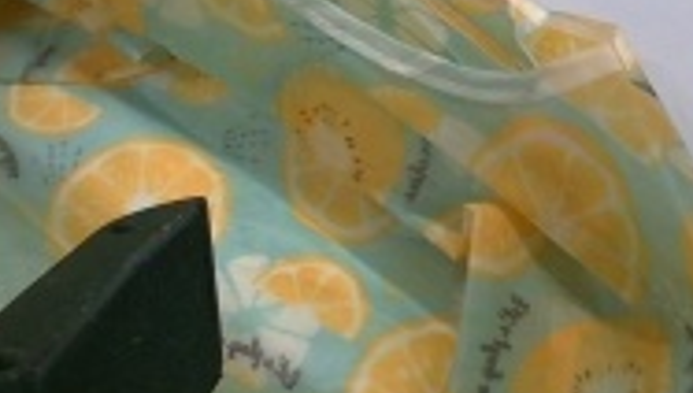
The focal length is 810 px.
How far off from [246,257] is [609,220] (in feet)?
0.37

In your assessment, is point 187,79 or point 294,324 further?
point 187,79

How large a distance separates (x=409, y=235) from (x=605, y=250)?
0.07 m

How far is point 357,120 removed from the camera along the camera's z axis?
225 mm

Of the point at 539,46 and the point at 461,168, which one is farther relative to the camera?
the point at 539,46

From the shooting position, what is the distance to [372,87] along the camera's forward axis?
19.6 cm

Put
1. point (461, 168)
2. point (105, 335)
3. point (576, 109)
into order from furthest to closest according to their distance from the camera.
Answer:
point (461, 168) → point (576, 109) → point (105, 335)

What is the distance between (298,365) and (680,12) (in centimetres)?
18.7

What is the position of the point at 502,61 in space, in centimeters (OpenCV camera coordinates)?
(3.7, -3.2, 18.8)

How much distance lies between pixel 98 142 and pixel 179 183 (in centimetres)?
3.1

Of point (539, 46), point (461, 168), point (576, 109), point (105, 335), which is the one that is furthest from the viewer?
point (539, 46)

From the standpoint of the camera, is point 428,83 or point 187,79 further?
point 187,79

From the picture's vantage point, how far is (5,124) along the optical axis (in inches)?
10.80

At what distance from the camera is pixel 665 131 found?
6.51 inches

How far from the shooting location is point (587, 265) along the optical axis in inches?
7.09

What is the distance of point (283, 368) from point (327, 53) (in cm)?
8.5

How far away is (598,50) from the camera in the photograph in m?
0.17

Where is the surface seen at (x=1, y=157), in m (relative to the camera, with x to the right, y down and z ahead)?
(-0.104, -0.012, 0.266)

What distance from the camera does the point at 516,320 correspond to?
18.5cm

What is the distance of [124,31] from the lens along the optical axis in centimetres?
25.5

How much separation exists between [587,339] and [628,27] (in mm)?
142

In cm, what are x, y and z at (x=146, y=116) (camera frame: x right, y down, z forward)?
(-6.3, -2.6, 27.2)

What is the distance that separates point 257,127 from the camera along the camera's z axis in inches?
10.05
